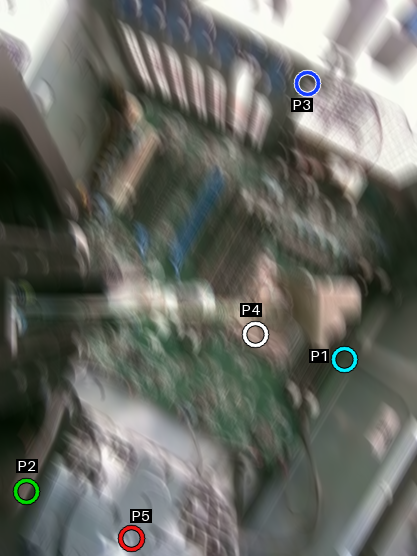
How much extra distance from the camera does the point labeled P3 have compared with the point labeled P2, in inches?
6.0 inches.
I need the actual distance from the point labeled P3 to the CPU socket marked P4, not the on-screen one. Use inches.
9.0 inches.
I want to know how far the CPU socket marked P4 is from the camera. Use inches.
13.9 inches.
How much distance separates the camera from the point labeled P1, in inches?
13.9 inches.
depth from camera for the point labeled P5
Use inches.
11.3 inches.
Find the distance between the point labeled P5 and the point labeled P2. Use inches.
10.6 inches.
